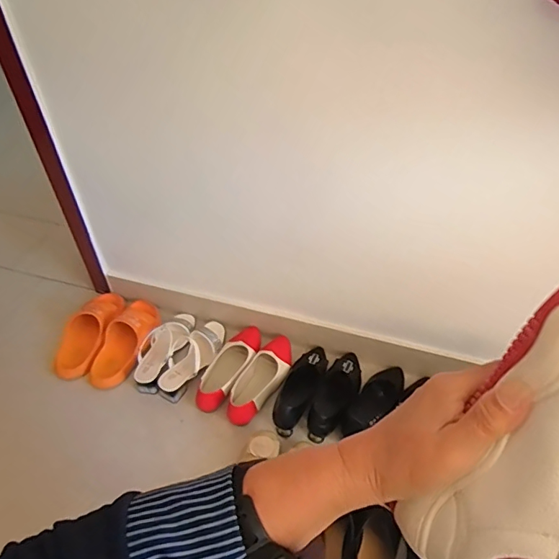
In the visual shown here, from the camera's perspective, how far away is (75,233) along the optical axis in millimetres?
1172

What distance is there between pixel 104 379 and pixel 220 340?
11.27 inches

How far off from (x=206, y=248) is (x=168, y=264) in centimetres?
11.0

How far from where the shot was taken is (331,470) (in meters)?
0.304

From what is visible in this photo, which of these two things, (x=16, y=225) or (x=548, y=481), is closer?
(x=548, y=481)

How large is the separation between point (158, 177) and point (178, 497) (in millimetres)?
906

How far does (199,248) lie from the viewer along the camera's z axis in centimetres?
120.6

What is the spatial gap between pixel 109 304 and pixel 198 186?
1.307ft

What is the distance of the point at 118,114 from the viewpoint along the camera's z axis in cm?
98.3

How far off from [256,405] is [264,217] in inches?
17.96

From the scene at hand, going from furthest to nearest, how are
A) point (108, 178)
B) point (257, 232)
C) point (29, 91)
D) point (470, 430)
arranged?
point (257, 232) → point (108, 178) → point (29, 91) → point (470, 430)

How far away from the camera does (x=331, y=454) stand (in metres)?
0.308

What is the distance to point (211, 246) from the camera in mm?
1208

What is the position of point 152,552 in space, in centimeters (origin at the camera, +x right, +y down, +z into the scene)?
(-7.9, 16.9, 29.5)

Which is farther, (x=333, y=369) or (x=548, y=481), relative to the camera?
(x=333, y=369)

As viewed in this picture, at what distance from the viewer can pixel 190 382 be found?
1089 millimetres

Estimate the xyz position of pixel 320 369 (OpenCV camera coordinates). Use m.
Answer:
(0.095, 0.210, 1.107)

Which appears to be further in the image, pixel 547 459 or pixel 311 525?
pixel 311 525

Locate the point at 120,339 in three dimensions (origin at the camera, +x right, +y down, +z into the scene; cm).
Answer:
(-38.4, 14.5, 115.1)

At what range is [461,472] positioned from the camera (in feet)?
0.883

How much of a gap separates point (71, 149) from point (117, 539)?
2.938ft

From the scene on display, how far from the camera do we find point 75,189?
1.090 meters

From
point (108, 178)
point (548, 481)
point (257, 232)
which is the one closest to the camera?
point (548, 481)
